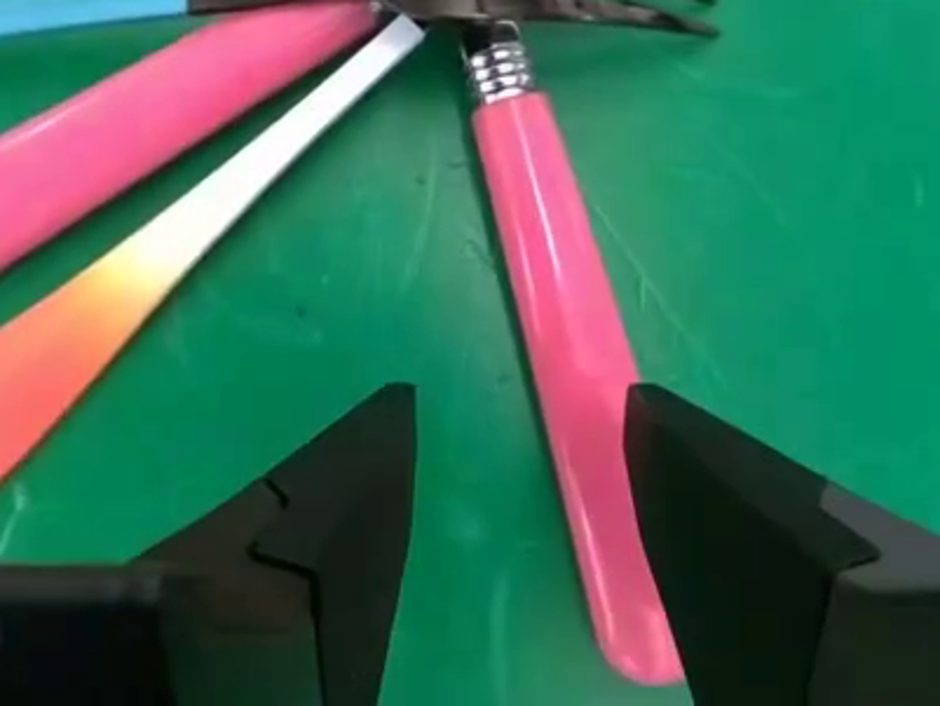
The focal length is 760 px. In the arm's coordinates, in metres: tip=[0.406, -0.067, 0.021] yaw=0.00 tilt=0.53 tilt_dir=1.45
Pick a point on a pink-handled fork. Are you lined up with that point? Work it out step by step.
Pink-handled fork: at (563, 331)
Going straight down, the gripper lands at: (506, 415)
Gap right in the image: about 0.009 m
Gap up in the image: about 0.013 m
Image right, in the arm's axes = (cos(yaw), sin(yaw)) = (cos(0.00), sin(0.00)) = (1.000, 0.000)
Image up, in the arm's axes = (-sin(yaw), cos(yaw)) = (0.000, 1.000)
Move = gap right * image right + gap up * image up = 0.009 * (1.000, 0.000) + 0.013 * (0.000, 1.000) = (0.009, 0.013) m
New position = tip + move = (0.406, -0.067) + (0.009, 0.013) = (0.415, -0.054) m
Length of the move = sqrt(0.009^2 + 0.013^2) = 0.016 m
Lined up (within 0.02 m)? 0.016 < 0.02, so yes
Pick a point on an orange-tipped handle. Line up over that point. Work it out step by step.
Orange-tipped handle: at (19, 413)
Going straight down, the gripper lands at: (506, 415)
Gap right in the image: about -0.080 m
Gap up in the image: about 0.000 m
Image right, in the arm's axes = (cos(yaw), sin(yaw)) = (cos(0.00), sin(0.00)) = (1.000, 0.000)
Image up, in the arm's axes = (-sin(yaw), cos(yaw)) = (0.000, 1.000)
Move = gap right * image right + gap up * image up = -0.080 * (1.000, 0.000) + 0.000 * (0.000, 1.000) = (-0.080, 0.000) m
New position = tip + move = (0.406, -0.067) + (-0.080, 0.000) = (0.326, -0.067) m
Length of the move = sqrt((-0.080)^2 + 0.000^2) = 0.080 m
Lined up already (within 0.02 m)? 0.080 >= 0.02, so no
